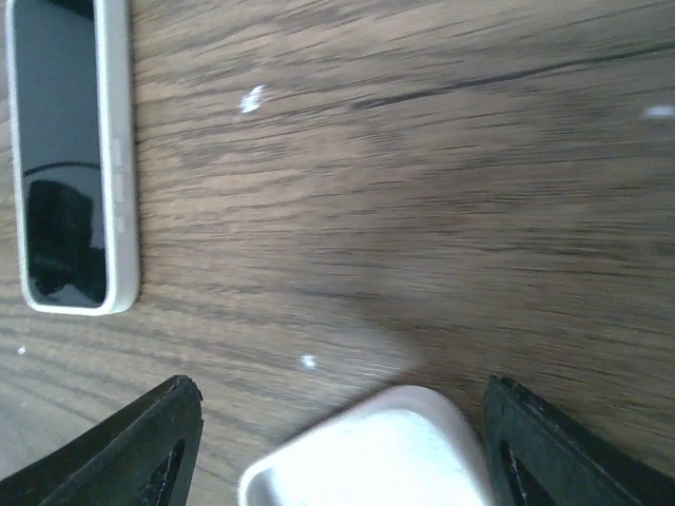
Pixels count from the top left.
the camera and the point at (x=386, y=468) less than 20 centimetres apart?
Yes.
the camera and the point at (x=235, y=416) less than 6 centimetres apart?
No.
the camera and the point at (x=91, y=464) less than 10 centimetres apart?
Yes.
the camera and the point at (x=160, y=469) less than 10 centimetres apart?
Yes.
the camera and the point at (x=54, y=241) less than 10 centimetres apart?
No.
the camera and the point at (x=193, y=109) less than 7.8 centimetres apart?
No.
